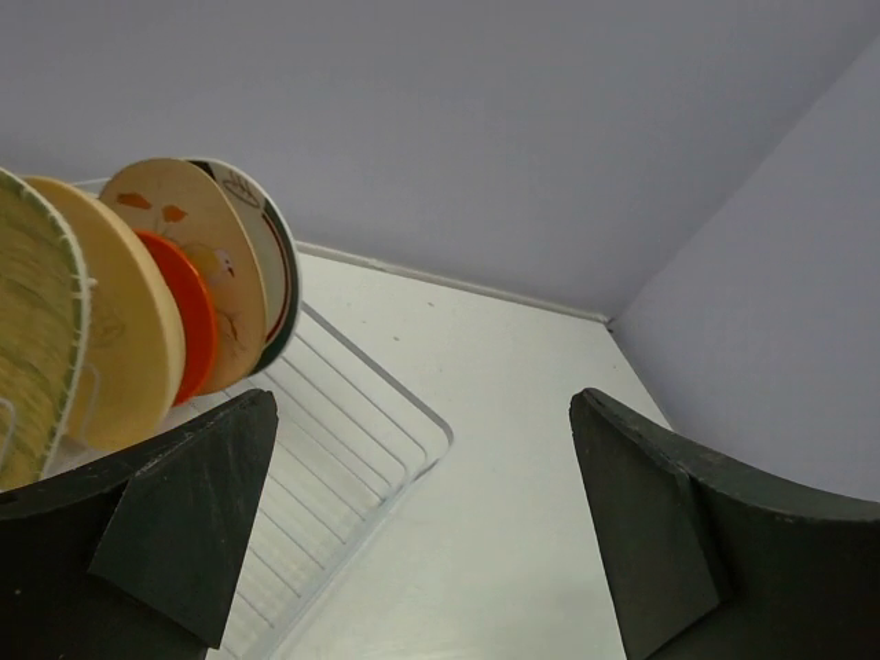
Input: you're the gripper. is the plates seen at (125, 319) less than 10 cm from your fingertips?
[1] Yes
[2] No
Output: 2
